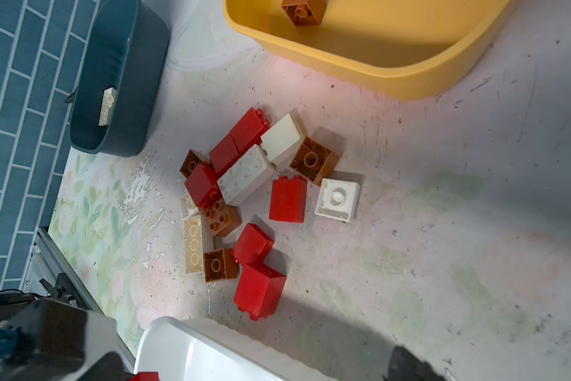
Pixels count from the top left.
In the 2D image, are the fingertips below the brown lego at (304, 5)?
yes

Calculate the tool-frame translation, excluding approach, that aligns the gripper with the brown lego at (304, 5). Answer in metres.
right: 0.055, up: 0.133

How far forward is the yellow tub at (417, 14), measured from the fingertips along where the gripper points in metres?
0.213

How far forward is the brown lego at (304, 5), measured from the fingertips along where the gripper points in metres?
0.261

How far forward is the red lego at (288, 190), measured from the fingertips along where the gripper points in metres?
0.184

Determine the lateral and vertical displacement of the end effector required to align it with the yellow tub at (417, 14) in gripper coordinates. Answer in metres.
right: 0.143, up: 0.120

